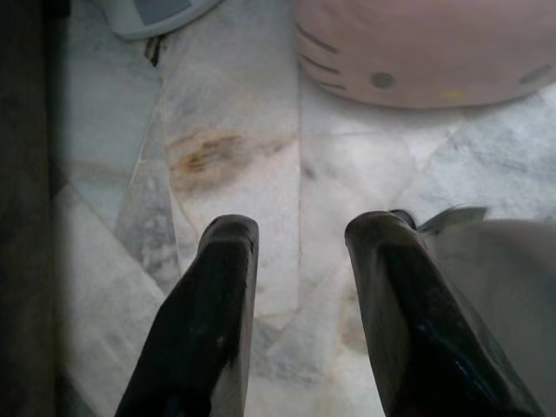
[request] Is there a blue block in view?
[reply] No
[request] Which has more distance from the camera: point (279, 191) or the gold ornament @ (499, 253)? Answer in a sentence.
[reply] I don't see any gold ornament in this image.
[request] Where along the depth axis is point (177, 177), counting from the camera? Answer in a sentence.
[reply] I'd say 67.2cm.
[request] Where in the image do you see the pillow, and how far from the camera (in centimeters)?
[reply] (416, 47), 40.3cm
